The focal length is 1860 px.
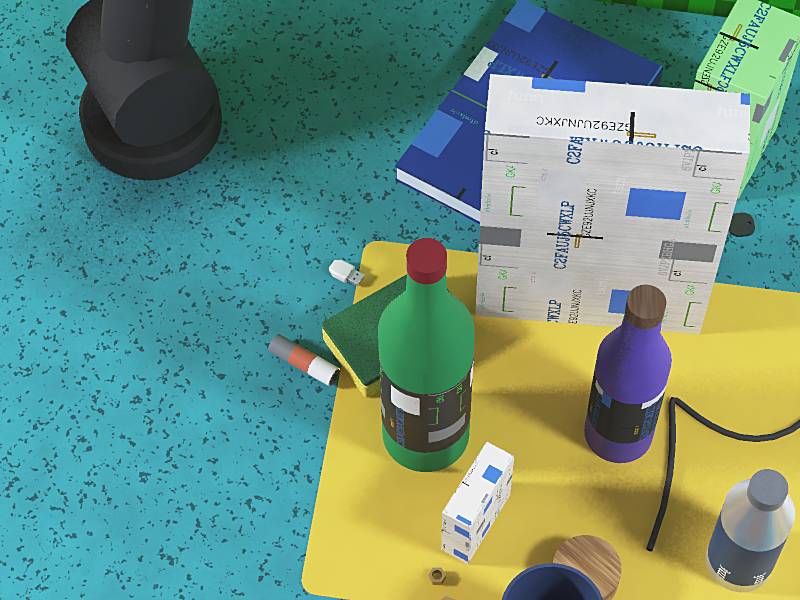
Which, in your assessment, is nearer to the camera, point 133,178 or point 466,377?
point 466,377

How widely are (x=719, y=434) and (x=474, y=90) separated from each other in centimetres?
40.9

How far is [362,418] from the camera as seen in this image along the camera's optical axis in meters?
1.627

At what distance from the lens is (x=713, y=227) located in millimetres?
1508

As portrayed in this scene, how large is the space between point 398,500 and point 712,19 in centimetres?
60.1

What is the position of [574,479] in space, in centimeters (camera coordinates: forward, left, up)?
(159.7, -15.0, -15.4)

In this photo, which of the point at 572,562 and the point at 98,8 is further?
the point at 98,8

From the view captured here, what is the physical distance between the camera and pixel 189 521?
62.30 inches

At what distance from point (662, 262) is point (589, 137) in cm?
18.7

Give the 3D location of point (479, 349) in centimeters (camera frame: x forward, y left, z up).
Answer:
(166.0, -7.1, -4.4)

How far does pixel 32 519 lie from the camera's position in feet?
5.199

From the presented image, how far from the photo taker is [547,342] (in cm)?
166.3

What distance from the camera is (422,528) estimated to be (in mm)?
1576

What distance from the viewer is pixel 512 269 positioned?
5.245ft

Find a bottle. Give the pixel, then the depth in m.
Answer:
(629, 380), 1.477 m

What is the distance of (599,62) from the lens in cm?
178.6

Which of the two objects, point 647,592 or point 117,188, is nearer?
point 647,592

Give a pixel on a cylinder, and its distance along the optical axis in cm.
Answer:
(592,562), 153.2 cm

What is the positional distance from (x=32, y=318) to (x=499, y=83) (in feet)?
1.664
